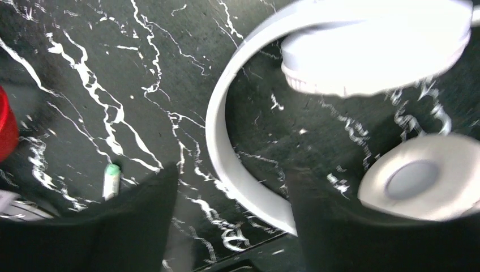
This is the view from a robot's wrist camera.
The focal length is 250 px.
**How far to the left or right of where the gripper is pointing is the green marker? Use cm. Digits only. Use signs: + is right.**
-12.2

**hmm, the white-and-black headphones... left of my hand or right?**
right

**What forward advance puts the fingertips level with the white-and-black headphones? Use cm. Digits only.**
2.9

**if the hand moves 11 centimeters straight ahead, does it still fall short of the green marker
Return a boolean.**
false

